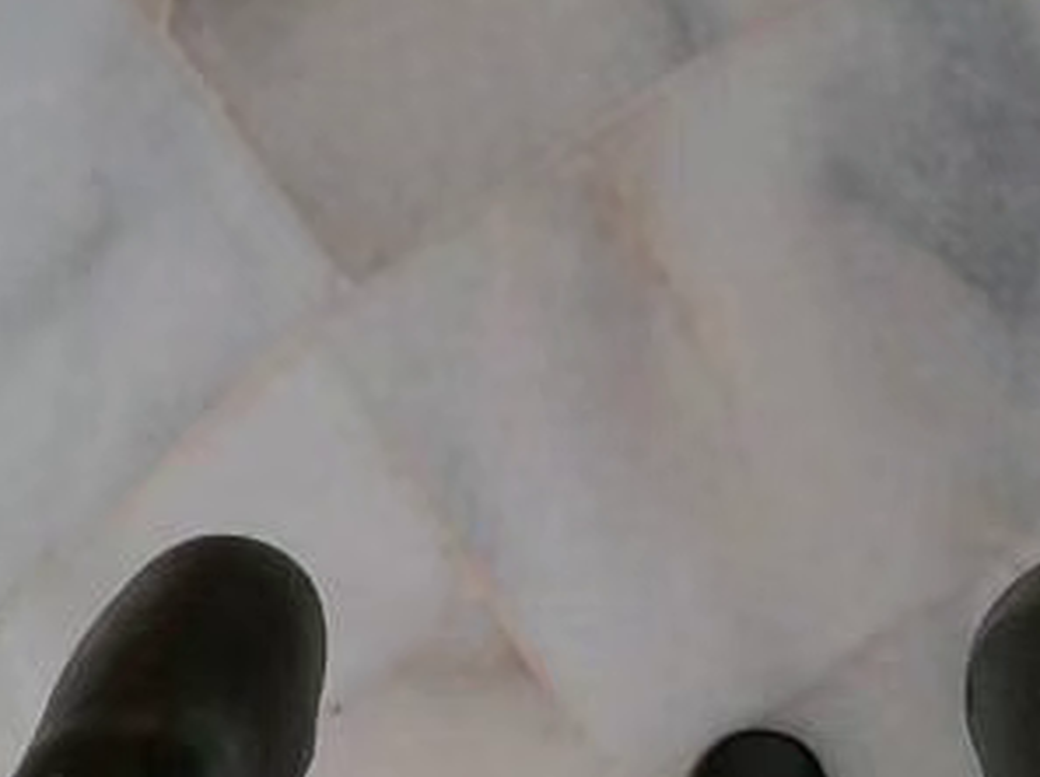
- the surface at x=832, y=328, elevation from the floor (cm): 0
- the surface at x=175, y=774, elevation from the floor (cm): 58
